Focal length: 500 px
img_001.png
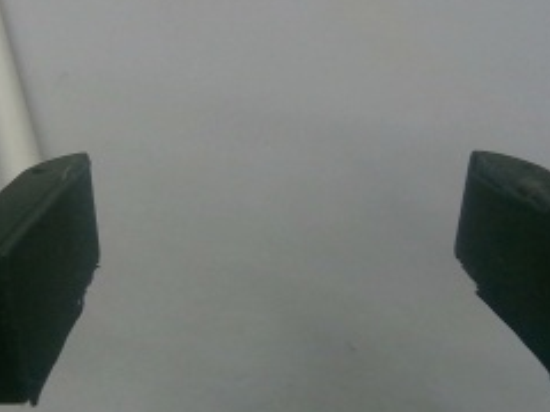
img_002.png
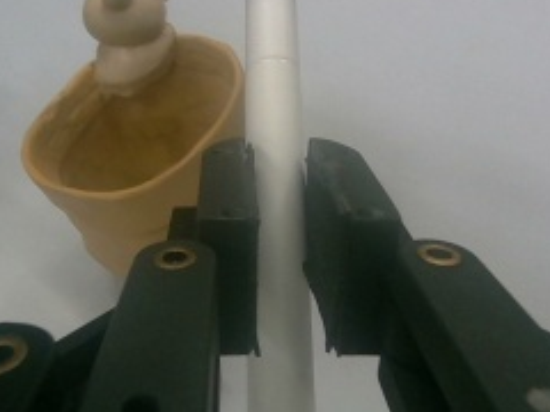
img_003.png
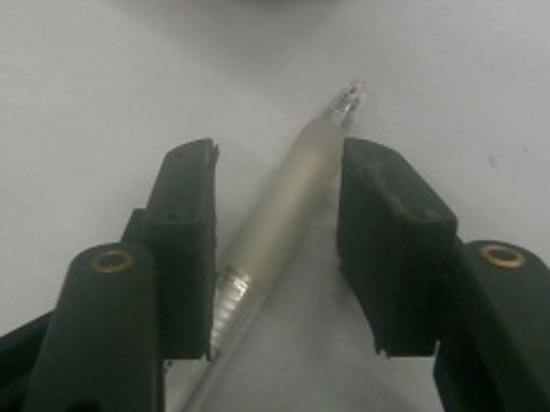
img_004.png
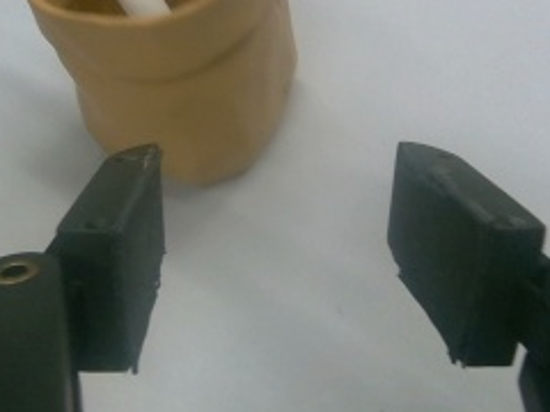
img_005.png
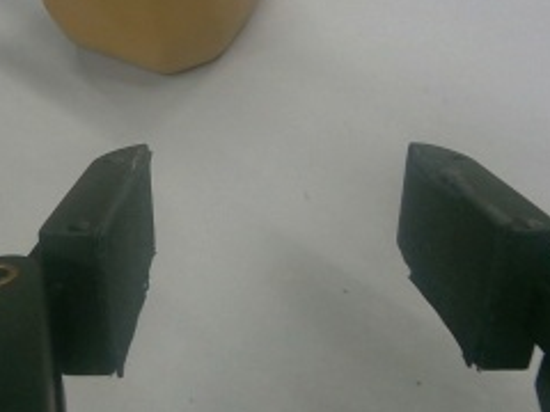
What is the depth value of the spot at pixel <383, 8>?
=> 0.186 m
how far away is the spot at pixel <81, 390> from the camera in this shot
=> 0.127 m
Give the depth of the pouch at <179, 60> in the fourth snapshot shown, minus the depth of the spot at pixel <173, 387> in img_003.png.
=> 0.038 m
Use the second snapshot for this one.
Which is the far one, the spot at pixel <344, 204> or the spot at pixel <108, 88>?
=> the spot at pixel <108, 88>
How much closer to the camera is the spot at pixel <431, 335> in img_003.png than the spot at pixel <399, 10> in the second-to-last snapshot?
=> 0.153 m
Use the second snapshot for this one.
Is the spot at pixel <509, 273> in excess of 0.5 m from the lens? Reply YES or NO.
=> NO
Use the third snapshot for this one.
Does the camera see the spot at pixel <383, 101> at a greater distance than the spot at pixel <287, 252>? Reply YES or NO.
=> YES
